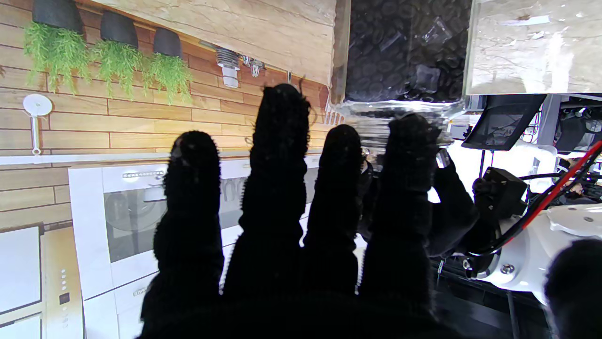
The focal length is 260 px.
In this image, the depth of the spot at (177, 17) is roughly 34 cm.
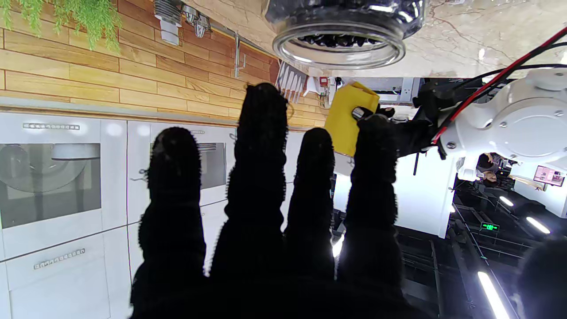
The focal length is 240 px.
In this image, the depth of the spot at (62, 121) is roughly 39 cm.
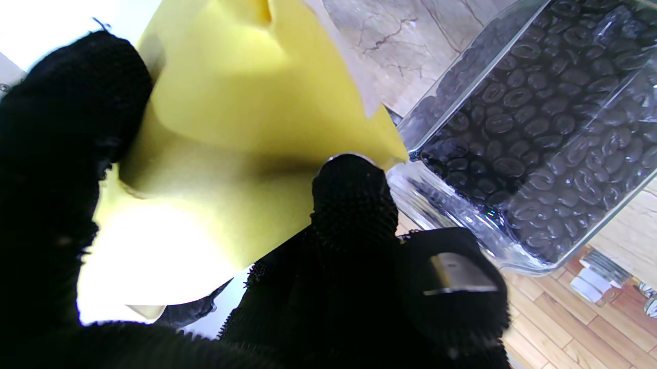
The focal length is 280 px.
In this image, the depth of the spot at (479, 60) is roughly 15 cm.
